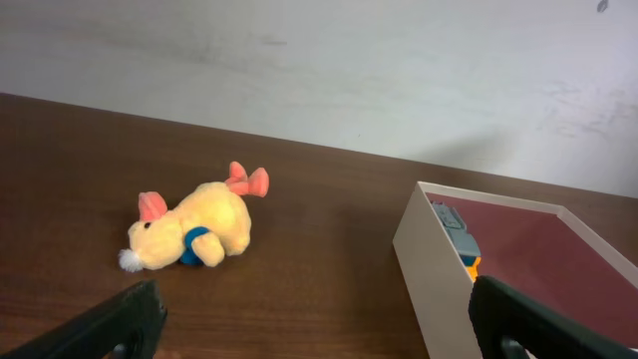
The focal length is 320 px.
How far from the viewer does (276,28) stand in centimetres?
52.3

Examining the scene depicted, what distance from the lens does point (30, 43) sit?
50.9 centimetres

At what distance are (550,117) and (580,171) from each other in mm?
168

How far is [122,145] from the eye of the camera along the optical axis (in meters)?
0.48

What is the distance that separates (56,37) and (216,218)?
459mm

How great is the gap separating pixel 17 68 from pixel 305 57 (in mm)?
472

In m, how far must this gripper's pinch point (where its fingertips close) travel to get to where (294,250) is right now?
0.27

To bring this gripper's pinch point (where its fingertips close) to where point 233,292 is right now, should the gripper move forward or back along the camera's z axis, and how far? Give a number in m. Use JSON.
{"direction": "forward", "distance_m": 0.202}

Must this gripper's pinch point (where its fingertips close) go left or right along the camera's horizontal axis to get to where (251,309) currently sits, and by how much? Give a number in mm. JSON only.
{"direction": "left", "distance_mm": 59}

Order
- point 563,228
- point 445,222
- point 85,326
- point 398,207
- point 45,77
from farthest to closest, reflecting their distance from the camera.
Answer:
point 45,77
point 398,207
point 563,228
point 445,222
point 85,326

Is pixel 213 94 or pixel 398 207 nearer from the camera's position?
pixel 398 207

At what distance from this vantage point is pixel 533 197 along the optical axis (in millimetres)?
626

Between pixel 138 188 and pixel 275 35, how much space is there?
0.32 m

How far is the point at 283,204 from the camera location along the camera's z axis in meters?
0.43

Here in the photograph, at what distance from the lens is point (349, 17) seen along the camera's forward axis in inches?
20.57

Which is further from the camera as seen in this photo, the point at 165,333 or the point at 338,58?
the point at 338,58

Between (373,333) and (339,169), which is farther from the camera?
(339,169)

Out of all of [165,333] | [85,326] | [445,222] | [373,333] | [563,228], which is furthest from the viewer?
[563,228]

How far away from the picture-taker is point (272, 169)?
0.51 meters

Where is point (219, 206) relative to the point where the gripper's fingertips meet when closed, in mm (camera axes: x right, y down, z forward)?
(-95, -8, 215)

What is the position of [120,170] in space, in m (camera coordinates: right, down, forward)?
(-0.264, -0.014, 0.424)

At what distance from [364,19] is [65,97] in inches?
20.74

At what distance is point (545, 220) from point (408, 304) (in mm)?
216

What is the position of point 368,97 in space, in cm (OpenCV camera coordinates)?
(8.8, -15.2, 59.1)

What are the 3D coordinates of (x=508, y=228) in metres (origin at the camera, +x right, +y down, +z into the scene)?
(0.236, 0.061, 0.403)

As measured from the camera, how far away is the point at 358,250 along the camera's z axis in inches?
15.18

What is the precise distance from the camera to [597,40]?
0.56 metres
